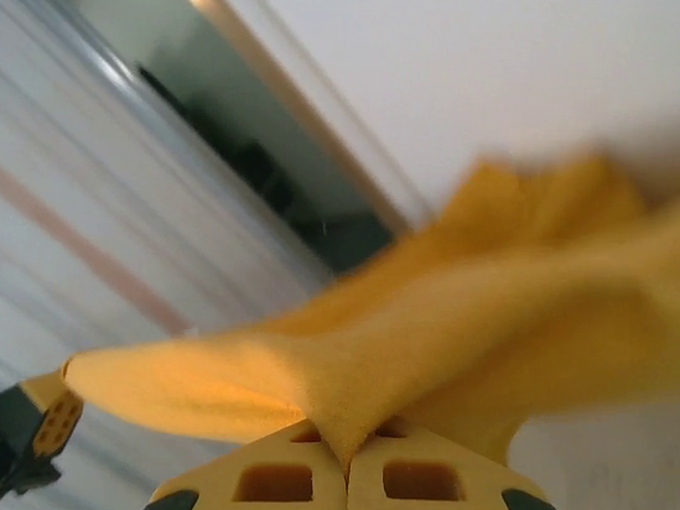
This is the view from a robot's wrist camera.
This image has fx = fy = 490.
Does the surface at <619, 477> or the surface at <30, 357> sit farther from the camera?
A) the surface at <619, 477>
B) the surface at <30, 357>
B
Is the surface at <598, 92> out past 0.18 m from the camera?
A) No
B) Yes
B
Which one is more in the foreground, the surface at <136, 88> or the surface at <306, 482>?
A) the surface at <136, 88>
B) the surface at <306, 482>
B
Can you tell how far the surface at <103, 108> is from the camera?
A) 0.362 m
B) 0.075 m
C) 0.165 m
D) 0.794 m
D
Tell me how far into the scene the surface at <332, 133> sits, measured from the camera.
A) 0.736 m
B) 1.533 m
A
